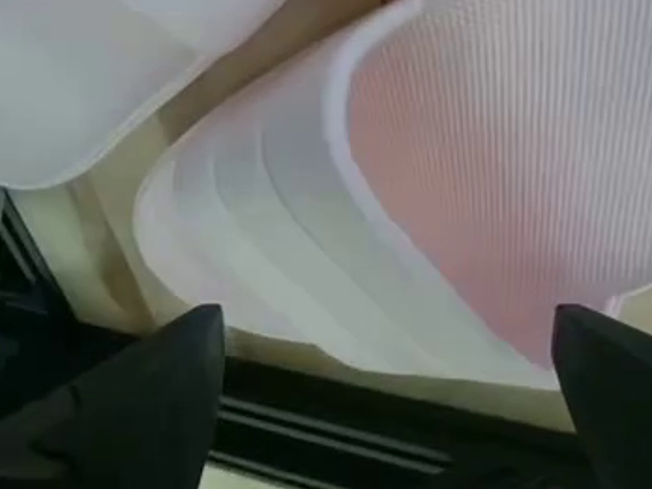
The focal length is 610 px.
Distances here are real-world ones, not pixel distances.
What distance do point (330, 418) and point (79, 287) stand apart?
141mm

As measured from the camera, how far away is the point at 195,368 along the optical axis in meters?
0.09

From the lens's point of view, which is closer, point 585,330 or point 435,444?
point 585,330

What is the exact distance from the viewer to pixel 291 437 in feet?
0.93

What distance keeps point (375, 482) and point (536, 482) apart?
7.6 cm

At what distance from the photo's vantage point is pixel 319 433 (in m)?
0.27

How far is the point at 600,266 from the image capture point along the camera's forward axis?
0.20 metres

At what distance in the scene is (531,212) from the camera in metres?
0.19

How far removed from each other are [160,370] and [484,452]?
19.6 cm

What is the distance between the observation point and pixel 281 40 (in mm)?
191

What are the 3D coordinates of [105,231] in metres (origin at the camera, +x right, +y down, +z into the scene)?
(-0.097, -0.006, 0.272)

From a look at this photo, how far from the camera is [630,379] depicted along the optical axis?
81 millimetres

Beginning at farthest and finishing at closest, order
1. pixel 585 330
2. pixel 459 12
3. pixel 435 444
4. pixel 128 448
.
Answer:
1. pixel 435 444
2. pixel 459 12
3. pixel 585 330
4. pixel 128 448

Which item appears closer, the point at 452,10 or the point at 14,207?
the point at 452,10

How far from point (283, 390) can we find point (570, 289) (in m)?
0.14

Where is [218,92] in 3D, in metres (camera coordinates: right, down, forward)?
(-0.037, -0.052, 0.210)

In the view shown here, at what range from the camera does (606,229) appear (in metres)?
0.19

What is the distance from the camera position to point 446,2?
15.8cm

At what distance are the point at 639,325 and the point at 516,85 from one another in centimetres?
9.9

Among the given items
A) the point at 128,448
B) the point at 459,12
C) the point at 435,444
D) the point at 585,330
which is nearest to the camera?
the point at 128,448

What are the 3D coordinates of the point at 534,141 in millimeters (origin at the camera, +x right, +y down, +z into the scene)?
(62, -31, 178)

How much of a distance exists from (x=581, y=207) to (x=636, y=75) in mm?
44

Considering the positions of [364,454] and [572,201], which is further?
[364,454]
